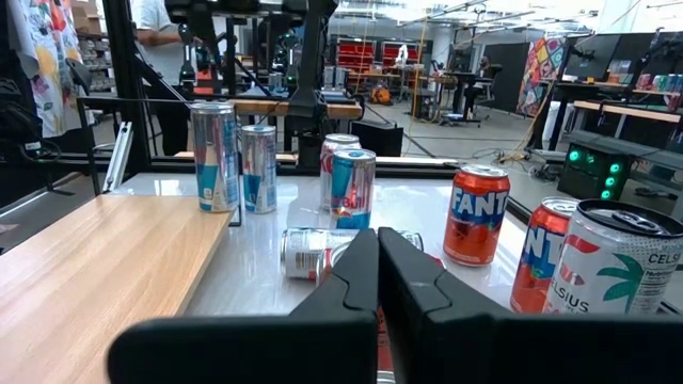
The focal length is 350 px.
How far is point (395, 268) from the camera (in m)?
0.08
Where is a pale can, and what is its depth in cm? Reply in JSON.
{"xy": [622, 249], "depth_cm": 19.8}
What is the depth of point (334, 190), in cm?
44.3
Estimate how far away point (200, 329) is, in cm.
3.6
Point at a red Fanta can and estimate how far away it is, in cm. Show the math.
Location: (480, 180)
Edge pixels: (467, 263), (485, 166)
Size in the image = sqrt((485 - 467)^2 + (263 - 166)^2) = 99 px
Physical size: about 12.4 cm
Depth = focal length * physical size / size in the image = 350 * 12.4 / 99 = 43.8 cm
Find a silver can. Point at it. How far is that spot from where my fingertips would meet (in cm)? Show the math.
Where the fingertips would meet: at (374, 251), depth: about 10.9 cm
Silver can: at (259, 161), depth: about 53.2 cm
Forward = object depth - fingertip depth = 53.2 - 10.9 = 42.3 cm
Right of the fingertips: about -13.4 cm
Down from the fingertips: about -6.5 cm
Total distance = sqrt(forward^2 + right^2 + down^2) = sqrt(42.3^2 + (-13.4)^2 + (-6.5)^2) = 44.8 cm
